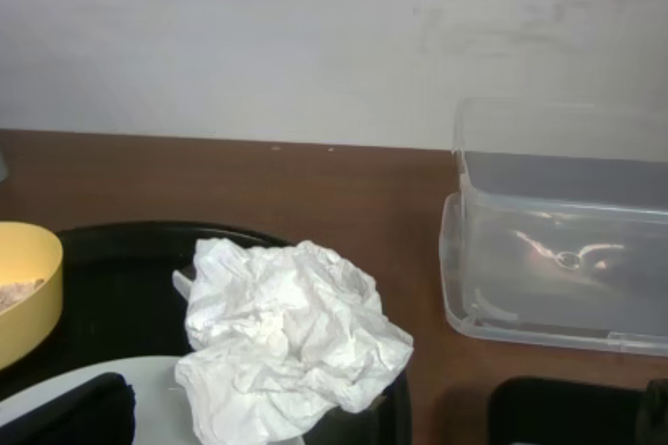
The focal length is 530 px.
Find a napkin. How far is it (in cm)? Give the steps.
Location: (281, 345)
Endpoints: (177, 382), (370, 277)
Size in the image = √((370 - 177)² + (382 - 277)²) = 220 px
True size ≈ 11.7 cm
Depth = focal length × true size / size in the image = 530 × 11.7 / 220 = 28.2 cm
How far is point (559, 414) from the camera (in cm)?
26.3
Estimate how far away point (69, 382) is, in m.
0.278
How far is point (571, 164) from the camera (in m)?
0.470
